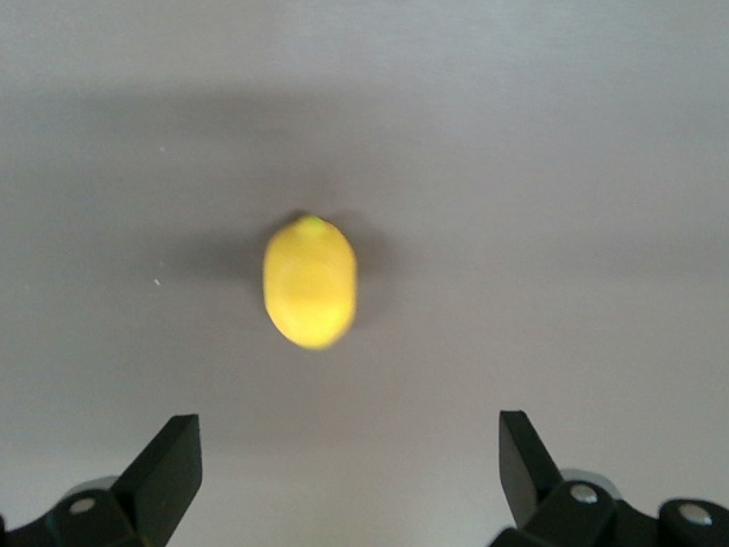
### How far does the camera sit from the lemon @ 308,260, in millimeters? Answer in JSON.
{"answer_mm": 311}

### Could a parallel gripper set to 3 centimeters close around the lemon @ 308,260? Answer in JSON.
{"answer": false}

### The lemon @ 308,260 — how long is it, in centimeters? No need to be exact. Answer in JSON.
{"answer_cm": 9}

